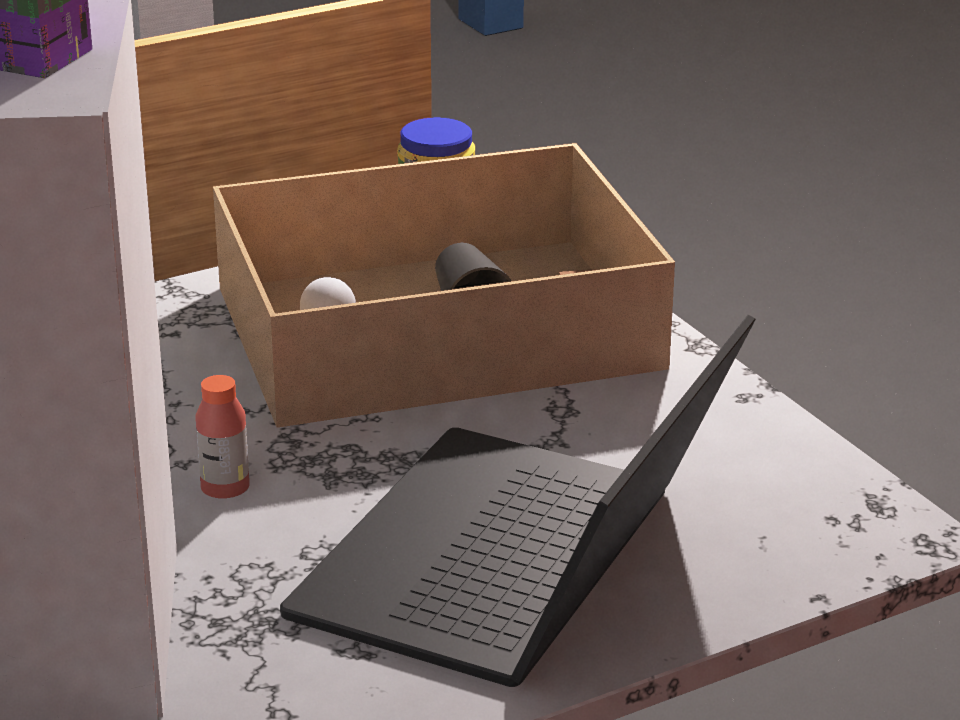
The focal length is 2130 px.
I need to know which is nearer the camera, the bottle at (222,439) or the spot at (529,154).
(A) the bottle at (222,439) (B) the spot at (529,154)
(A)
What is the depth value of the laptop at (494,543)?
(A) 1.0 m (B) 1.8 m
(B)
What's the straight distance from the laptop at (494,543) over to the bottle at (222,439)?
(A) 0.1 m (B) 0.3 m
(B)
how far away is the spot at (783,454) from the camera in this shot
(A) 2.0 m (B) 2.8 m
(A)
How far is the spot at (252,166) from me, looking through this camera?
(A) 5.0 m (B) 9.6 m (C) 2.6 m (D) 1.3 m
(C)
